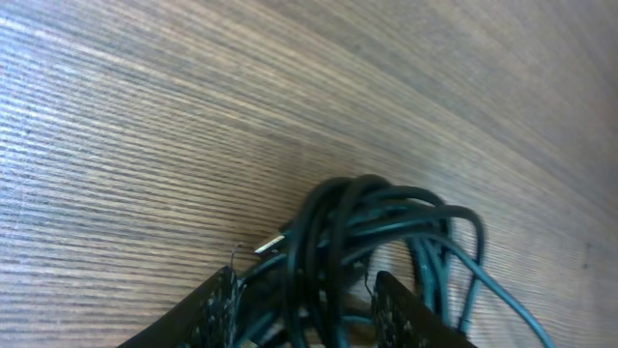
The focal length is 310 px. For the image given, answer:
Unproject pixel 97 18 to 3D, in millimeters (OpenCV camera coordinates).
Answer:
(-70, -51, 101)

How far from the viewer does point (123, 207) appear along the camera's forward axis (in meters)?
0.105

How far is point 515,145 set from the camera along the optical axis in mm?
226

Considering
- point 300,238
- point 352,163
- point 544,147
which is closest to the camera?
point 300,238

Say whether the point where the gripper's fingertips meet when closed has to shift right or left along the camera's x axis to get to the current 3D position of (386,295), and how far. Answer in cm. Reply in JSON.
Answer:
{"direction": "right", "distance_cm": 2.1}

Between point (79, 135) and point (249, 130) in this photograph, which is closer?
point (79, 135)

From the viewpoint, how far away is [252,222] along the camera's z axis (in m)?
0.128

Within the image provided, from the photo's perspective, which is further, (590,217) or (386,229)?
(590,217)

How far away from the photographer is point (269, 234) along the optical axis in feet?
0.431

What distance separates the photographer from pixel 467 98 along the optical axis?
0.651ft

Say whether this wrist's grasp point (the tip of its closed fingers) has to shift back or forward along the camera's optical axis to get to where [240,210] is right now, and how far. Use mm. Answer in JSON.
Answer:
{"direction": "forward", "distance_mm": 30}

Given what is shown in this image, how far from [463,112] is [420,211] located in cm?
9.2

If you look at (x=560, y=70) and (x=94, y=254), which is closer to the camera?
(x=94, y=254)

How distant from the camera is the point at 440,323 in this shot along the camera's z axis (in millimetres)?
64

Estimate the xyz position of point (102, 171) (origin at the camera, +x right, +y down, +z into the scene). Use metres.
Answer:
(-0.068, -0.001, 0.102)

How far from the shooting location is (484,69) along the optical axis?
20.7cm

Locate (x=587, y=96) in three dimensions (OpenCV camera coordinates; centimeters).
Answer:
(25.8, -7.3, 28.7)

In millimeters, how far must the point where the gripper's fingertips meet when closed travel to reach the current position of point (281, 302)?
25

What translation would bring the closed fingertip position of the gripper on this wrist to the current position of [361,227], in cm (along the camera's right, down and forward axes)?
(2.1, -1.3, 2.7)

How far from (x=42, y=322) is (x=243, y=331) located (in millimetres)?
62

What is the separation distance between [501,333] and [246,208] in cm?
20.9

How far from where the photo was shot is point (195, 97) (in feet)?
0.383

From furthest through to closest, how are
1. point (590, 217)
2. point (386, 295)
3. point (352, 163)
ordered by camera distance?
point (590, 217) > point (352, 163) > point (386, 295)

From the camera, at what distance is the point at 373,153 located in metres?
0.159

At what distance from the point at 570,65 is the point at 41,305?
379mm

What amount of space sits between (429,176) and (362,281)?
0.237 feet

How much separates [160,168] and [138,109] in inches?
0.85
